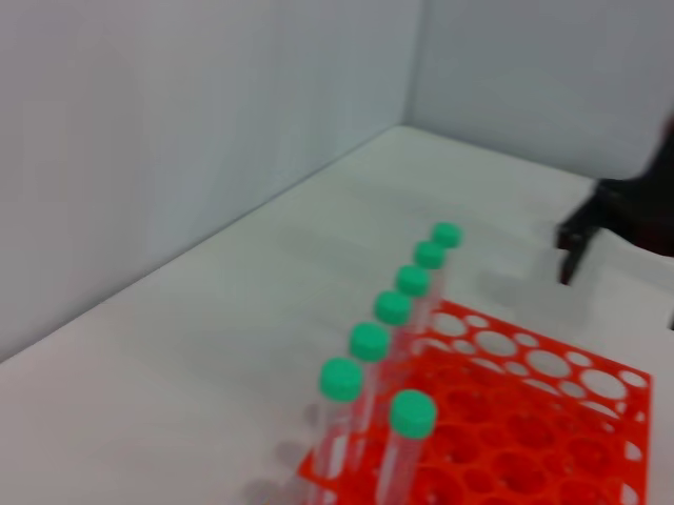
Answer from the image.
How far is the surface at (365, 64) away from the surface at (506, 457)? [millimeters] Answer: approximately 553 mm
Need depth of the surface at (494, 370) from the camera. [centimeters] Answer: approximately 43.3 cm
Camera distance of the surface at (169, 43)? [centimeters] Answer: approximately 48.0 cm
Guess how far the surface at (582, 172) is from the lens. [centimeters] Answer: approximately 89.9 cm
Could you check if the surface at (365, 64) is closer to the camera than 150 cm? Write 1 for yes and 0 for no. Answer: 1
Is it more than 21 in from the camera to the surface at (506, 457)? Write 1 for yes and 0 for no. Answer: 0
